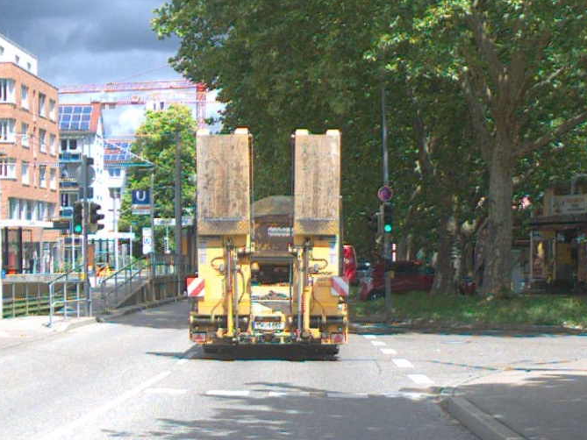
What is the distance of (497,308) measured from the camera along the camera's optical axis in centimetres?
3765

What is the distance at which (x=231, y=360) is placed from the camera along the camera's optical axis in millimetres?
22712

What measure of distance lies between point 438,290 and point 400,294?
2.78m

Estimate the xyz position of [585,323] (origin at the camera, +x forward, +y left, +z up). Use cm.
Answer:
(3486, -714, -243)

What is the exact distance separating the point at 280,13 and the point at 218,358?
12393mm

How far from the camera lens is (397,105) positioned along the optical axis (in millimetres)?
43836

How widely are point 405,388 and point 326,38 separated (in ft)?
61.4

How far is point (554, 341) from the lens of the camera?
28770mm

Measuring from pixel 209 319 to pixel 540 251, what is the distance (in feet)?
153

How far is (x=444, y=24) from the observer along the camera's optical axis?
30.3 m

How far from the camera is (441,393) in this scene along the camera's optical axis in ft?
57.1

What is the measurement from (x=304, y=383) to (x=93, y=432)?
19.9ft

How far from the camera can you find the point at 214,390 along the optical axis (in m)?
17.7

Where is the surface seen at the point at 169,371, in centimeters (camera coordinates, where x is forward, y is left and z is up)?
(2060, 181, -211)

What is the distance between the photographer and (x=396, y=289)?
158 feet

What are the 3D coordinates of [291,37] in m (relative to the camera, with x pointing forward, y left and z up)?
(33.88, 0.04, 4.15)

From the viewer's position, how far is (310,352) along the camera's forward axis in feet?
82.6
